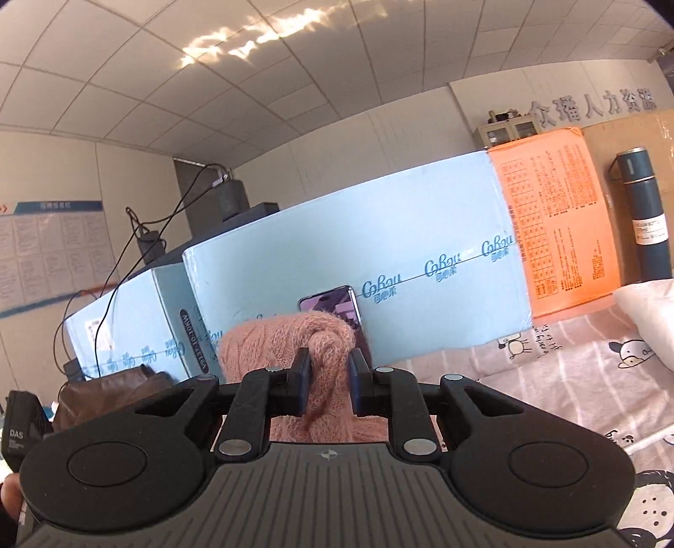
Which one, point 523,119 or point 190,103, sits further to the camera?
point 523,119

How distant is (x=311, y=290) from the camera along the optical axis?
0.417 metres

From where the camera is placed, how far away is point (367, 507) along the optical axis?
0.135 ft

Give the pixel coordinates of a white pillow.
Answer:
(649, 321)

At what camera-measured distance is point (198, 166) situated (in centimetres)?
373.7

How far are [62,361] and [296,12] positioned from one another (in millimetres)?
2903

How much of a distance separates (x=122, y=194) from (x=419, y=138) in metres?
3.461

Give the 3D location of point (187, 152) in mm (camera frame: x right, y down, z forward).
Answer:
(-1654, -1533, 3280)

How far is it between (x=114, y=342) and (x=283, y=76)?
277.9 centimetres

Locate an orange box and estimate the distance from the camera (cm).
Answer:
(556, 219), 39.5 cm

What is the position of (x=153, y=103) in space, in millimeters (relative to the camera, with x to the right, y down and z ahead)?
(-1466, -1516, 2078)

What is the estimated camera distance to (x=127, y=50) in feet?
4.396

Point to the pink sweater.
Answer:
[287,337]

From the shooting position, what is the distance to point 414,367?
1.263 ft

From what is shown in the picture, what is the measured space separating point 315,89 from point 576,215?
10.454 ft

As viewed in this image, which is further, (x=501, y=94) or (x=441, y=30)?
(x=501, y=94)

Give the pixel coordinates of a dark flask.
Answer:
[645, 219]

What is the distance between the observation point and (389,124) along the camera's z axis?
3689 millimetres

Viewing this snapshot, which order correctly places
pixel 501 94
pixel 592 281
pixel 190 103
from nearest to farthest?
pixel 592 281, pixel 190 103, pixel 501 94

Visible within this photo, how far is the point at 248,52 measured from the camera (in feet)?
6.375

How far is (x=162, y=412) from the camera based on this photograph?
0.071m
